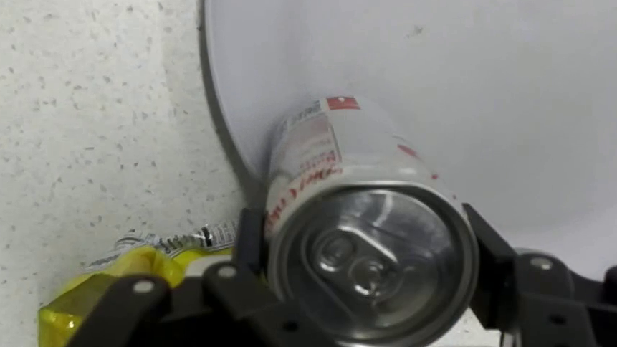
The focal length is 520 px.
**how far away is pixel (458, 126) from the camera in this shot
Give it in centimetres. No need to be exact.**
24 cm or so.

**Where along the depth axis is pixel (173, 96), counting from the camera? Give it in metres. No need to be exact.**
0.24 m from the camera.

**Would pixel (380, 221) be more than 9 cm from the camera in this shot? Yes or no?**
Yes

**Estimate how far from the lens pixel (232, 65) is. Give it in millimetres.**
It's 226 mm away.

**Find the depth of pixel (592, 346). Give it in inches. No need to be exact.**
4 in from the camera.

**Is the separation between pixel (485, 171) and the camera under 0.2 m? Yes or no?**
No

